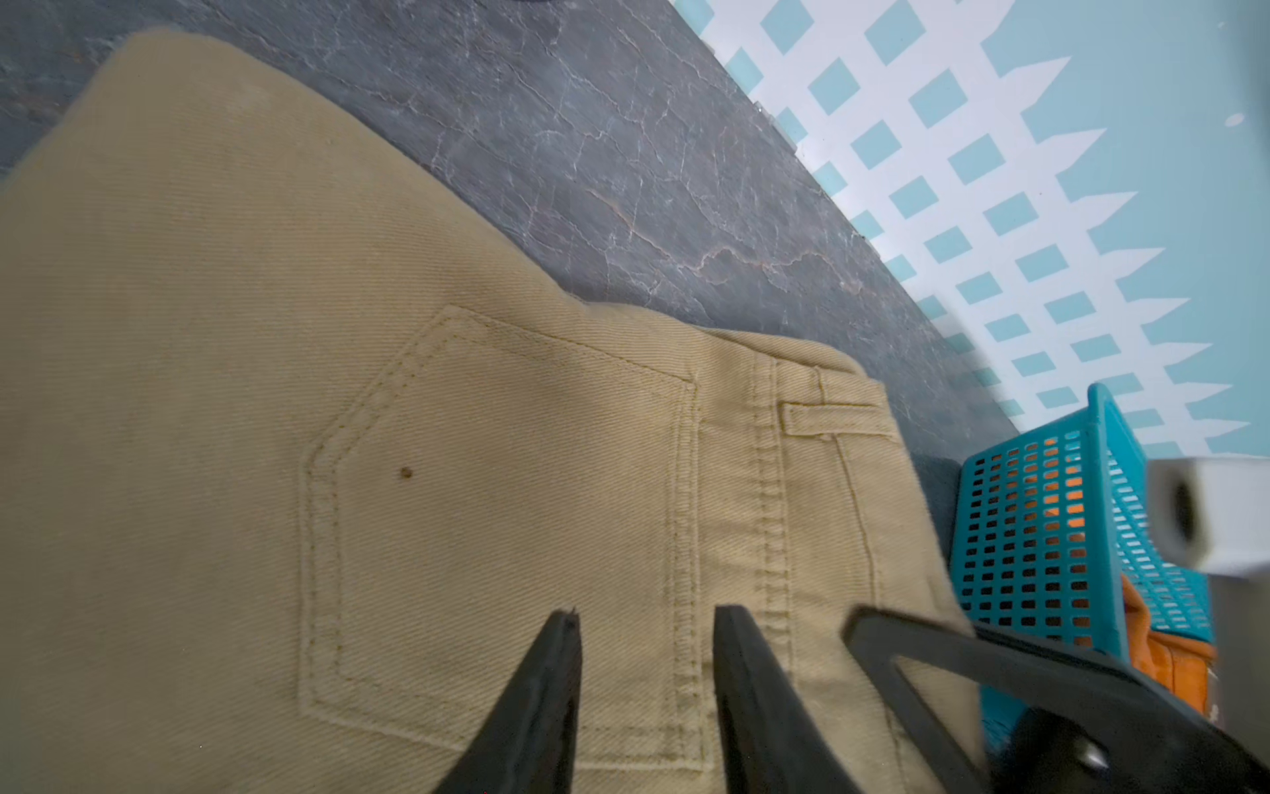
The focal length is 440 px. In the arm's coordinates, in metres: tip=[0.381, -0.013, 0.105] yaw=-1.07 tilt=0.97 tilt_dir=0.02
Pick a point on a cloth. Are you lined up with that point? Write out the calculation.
Cloth: pixel (341, 453)
Spot straight below the gripper: (520, 609)
Error right in the image ≈ -0.060 m
Error up in the image ≈ 0.044 m
Image right, in the arm's axes = (cos(yaw), sin(yaw)) = (cos(-1.07), sin(-1.07)) = (0.480, -0.877)
Image up, in the arm's axes = (-sin(yaw), cos(yaw)) = (0.877, 0.480)
Move = error right × image right + error up × image up = -0.060 × (0.480, -0.877) + 0.044 × (0.877, 0.480) = (0.010, 0.074) m
New position = tip + move = (0.381, -0.013) + (0.010, 0.074) = (0.391, 0.061) m
Length of the move = √(0.010² + 0.074²) = 0.075 m
Lined up (within 0.02 m)? 0.075 ≥ 0.02, so no
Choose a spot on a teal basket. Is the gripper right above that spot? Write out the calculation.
Teal basket: pixel (1052, 500)
Spot straight below the gripper: (520, 609)
Error right in the image ≈ 0.356 m
Error up in the image ≈ 0.049 m
Image right, in the arm's axes = (cos(yaw), sin(yaw)) = (cos(-1.07), sin(-1.07)) = (0.480, -0.877)
Image up, in the arm's axes = (-sin(yaw), cos(yaw)) = (0.877, 0.480)
Move = error right × image right + error up × image up = 0.356 × (0.480, -0.877) + 0.049 × (0.877, 0.480) = (0.214, -0.289) m
New position = tip + move = (0.381, -0.013) + (0.214, -0.289) = (0.595, -0.302) m
Length of the move = √(0.214² + (-0.289)²) = 0.360 m
Lined up (within 0.02 m)? 0.360 ≥ 0.02, so no
